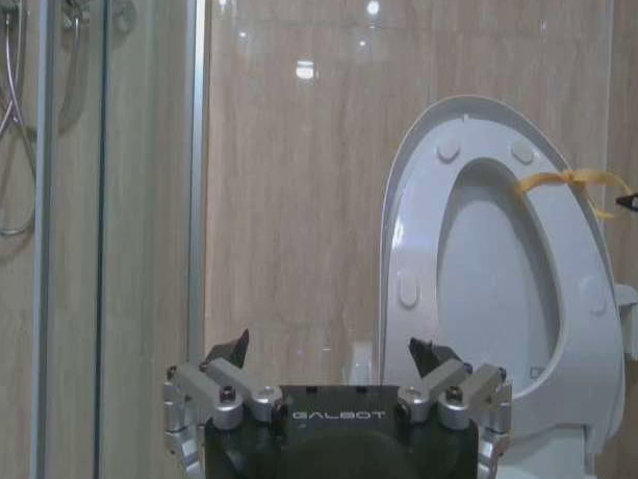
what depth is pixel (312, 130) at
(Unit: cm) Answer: 86.6 cm.
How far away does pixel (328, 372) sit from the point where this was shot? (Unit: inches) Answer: The depth is 32.4 in.
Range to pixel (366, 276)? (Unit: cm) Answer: 84.9 cm or so.
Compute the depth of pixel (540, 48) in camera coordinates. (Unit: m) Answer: It's 0.888 m away.
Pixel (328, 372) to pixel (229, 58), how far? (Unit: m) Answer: They're about 0.644 m apart.
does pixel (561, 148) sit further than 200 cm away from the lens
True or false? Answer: false
